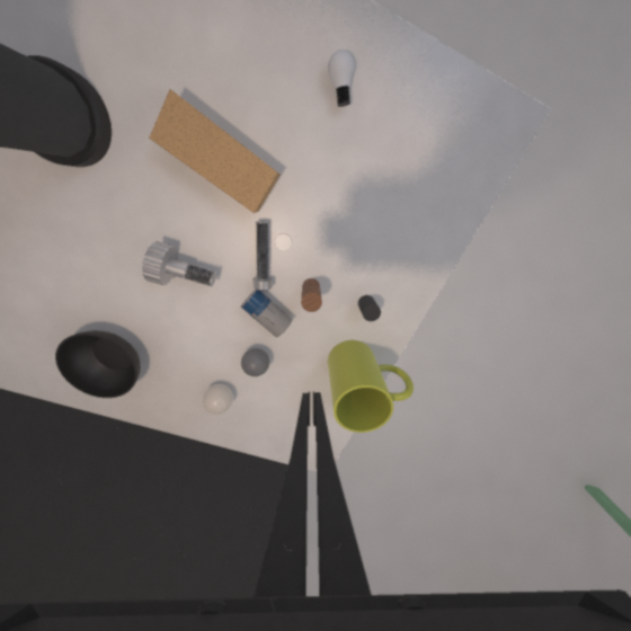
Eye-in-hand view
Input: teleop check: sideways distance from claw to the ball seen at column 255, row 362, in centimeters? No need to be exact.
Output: Left by 7 cm.
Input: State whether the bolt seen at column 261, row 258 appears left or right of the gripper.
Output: Left.
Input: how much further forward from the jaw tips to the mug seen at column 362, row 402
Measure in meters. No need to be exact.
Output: 0.20 m.
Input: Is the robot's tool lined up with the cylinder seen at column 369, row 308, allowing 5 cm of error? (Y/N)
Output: N.
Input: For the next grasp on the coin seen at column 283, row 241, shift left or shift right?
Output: Left.
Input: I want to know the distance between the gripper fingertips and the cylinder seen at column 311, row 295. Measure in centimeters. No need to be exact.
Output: 19 cm.
